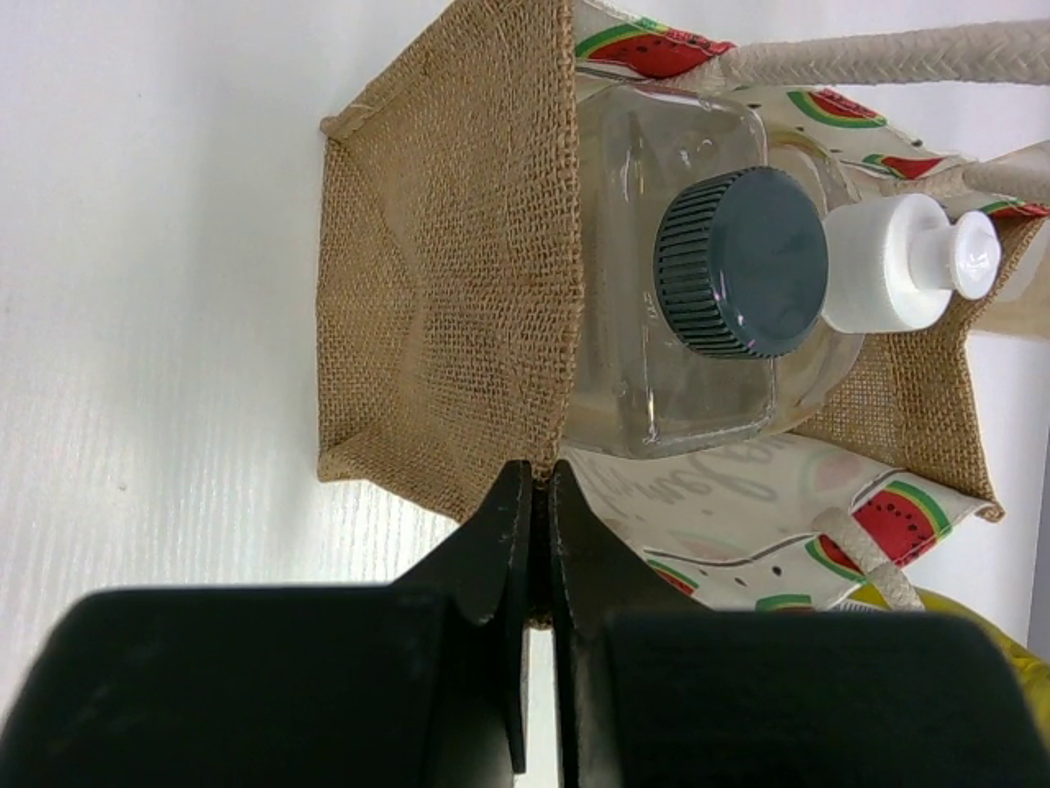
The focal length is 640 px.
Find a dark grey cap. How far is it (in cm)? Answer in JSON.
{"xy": [742, 245], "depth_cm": 11.2}
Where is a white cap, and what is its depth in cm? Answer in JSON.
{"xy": [898, 258], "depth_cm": 13.2}
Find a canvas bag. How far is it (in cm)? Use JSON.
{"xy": [450, 291], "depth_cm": 16.4}
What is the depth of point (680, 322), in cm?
12.0
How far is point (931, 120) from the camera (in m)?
0.457
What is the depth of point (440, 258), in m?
0.169
